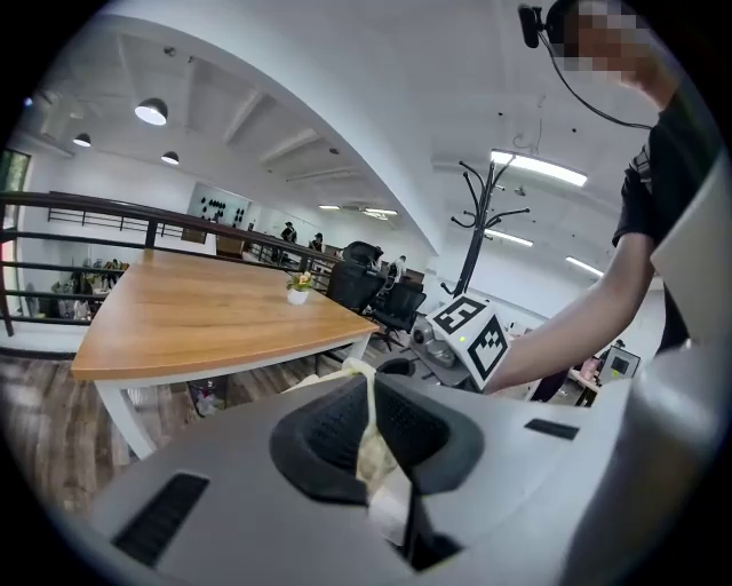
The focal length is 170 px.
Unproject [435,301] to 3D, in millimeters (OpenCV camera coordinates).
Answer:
(2151, 298, 5160)

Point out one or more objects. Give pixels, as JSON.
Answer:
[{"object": "cloth", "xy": [372, 436]}]

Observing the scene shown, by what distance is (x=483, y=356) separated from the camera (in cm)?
14.7

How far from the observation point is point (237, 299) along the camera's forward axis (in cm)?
55.5

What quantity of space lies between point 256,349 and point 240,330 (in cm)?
9.3

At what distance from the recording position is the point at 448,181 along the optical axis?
3148 mm

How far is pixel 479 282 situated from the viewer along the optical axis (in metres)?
4.470

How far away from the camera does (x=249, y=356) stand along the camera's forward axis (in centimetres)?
34.1

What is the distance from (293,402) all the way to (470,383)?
0.550 feet

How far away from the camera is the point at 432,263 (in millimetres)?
5214

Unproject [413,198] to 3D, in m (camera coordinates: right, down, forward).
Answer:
(0.851, -1.691, 2.832)

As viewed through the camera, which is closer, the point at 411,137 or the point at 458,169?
the point at 411,137

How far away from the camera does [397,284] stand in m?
2.866

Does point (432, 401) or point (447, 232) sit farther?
point (447, 232)

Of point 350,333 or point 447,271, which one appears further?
point 447,271

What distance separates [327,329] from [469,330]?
1.824 ft

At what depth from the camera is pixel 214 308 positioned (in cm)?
43.3

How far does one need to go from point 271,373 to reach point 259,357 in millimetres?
1058
